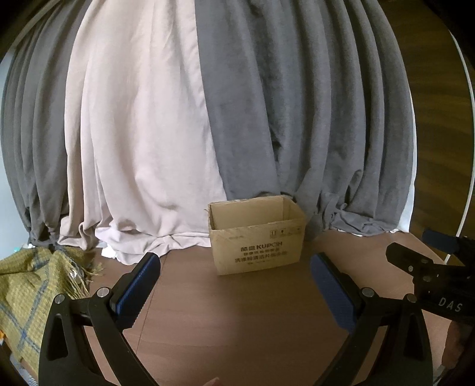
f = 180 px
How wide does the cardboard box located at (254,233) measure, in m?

0.22 metres wide.

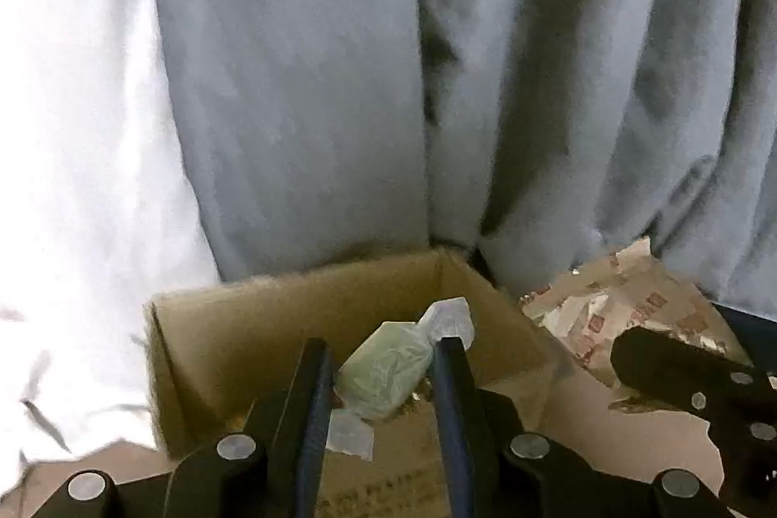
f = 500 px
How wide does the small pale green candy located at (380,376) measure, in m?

0.02 metres wide.

